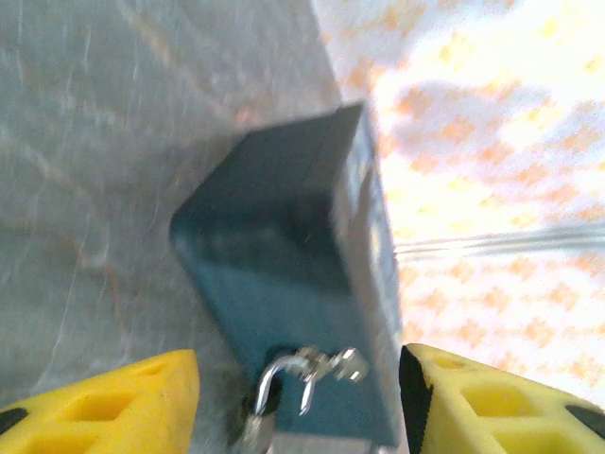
(1) i need the depth for the surface at x=501, y=79
Answer in a sentence.
Solution: The surface at x=501, y=79 lies at roughly 53.2cm from the camera.
(2) Between the surface at x=263, y=341 and the surface at x=169, y=302, how far is it? Answer in a sentence.
Solution: Measured in 3D, the distance from the surface at x=169, y=302 to the surface at x=263, y=341 is 5.2cm.
(3) Please verify whether the lens is less than 50cm from the surface at x=571, y=193.
Solution: No.
(4) the camera and the surface at x=376, y=106 less than 40cm apart?
Solution: No.
(5) What depth does the camera see the surface at x=508, y=384 at? Answer in a sentence.
Solution: The camera sees the surface at x=508, y=384 at a depth of 7.0cm.
(6) Okay, how far behind the surface at x=169, y=302 does the surface at x=263, y=341 sit? Answer in a sentence.
Solution: The extra depth of the surface at x=263, y=341 over the surface at x=169, y=302 is 2.7cm.
